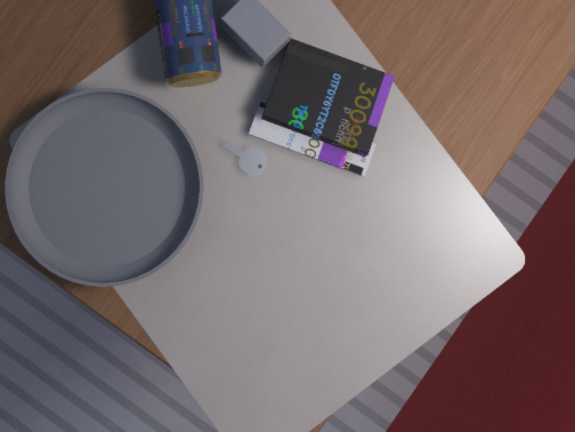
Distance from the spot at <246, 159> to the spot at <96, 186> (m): 0.144 m
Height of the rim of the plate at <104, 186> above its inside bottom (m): 0.018 m
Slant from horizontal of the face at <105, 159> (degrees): 0°
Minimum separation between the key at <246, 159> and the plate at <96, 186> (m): 0.029 m
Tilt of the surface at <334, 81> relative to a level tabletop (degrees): 9°
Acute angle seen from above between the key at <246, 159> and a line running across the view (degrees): 34°
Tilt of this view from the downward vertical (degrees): 5°
